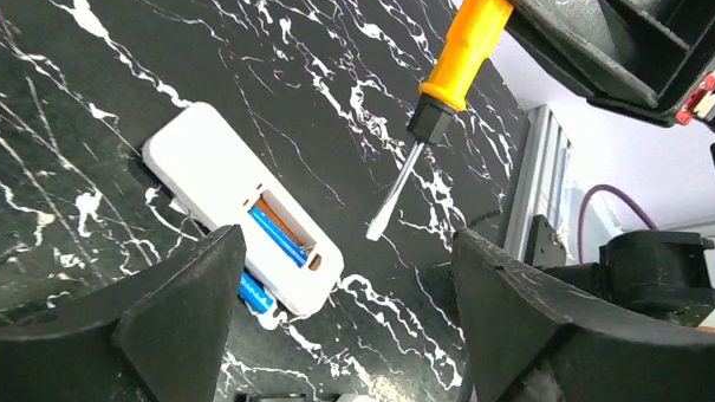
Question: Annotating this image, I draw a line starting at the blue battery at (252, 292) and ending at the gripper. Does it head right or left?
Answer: right

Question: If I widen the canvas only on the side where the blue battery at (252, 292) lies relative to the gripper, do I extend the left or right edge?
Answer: left

